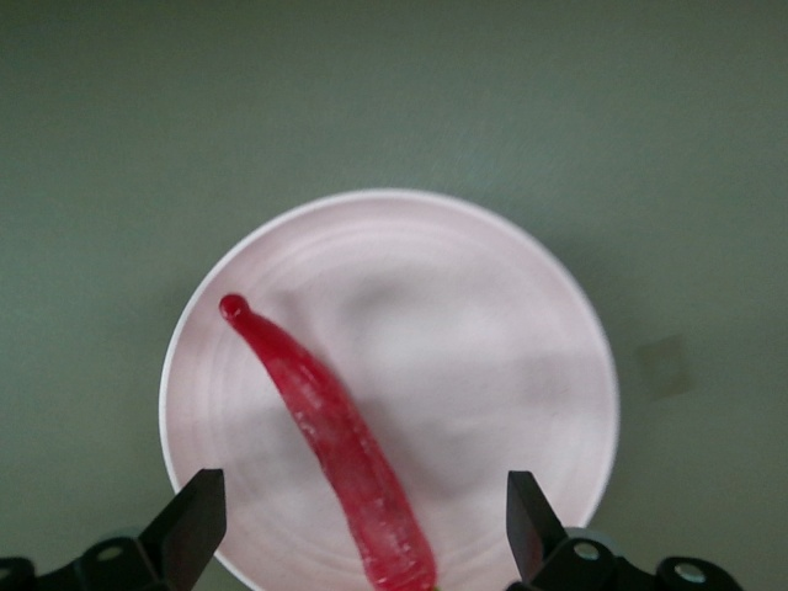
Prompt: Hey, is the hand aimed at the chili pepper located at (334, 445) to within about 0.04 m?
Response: yes

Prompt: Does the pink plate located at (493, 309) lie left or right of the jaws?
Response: right

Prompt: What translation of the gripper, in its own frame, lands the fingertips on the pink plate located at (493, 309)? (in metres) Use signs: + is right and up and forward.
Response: 0.054, 0.053, 0.059

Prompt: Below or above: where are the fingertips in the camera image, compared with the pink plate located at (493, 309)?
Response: below

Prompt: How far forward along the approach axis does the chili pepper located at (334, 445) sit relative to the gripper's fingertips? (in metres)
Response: 0.042

